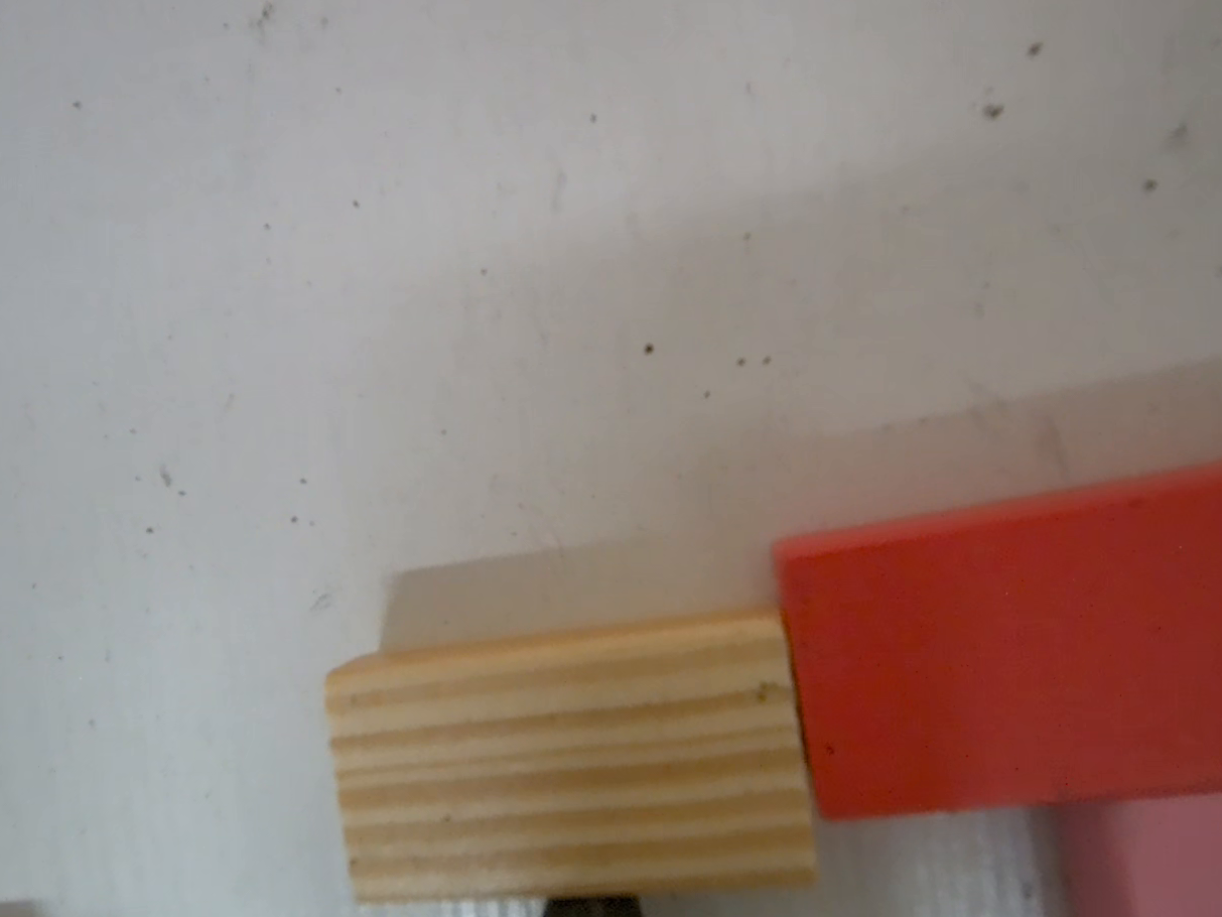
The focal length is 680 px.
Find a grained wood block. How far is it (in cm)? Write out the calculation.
Location: (573, 760)
Edge pixels: (337, 798), (801, 744)
Span in the image = sqrt((801 - 337)^2 + (798 - 744)^2) = 467 px
Real span: about 6.3 cm
Distance from the camera = focal length * real span / span in the image = 680 * 6.3 / 467 = 9.2 cm
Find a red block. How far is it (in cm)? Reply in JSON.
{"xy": [1117, 634], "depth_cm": 7.8}
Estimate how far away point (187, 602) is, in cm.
11.3
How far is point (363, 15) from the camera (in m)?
0.105
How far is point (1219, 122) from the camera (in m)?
0.085
